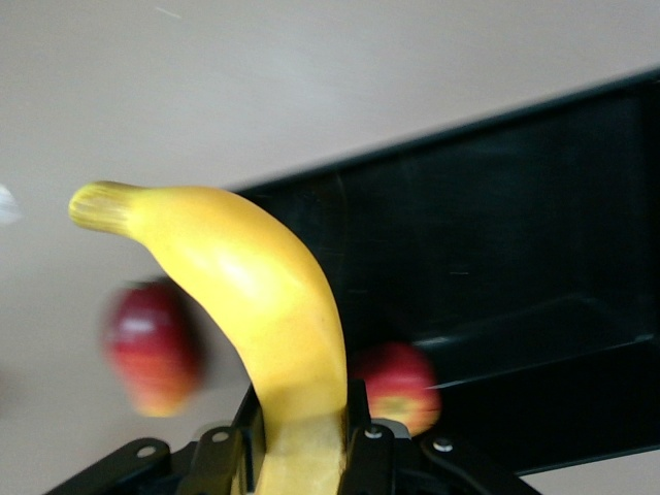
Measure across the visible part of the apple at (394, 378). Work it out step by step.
Real size ≈ 7.2 cm
Endpoints: (376, 345), (424, 430)
Size in pixels = sqrt((424 - 376)^2 + (430 - 345)^2) = 98 px
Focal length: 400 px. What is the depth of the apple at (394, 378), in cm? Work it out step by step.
Distance from the camera = focal length * real size / size in pixels = 400 * 7.2 / 98 = 29.4 cm
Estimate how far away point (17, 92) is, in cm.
30.6
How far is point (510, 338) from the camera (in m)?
0.35
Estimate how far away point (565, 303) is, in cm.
34.4
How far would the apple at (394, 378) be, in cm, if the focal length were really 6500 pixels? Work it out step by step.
Distance from the camera = focal length * real size / size in pixels = 6500 * 7.2 / 98 = 477.6 cm
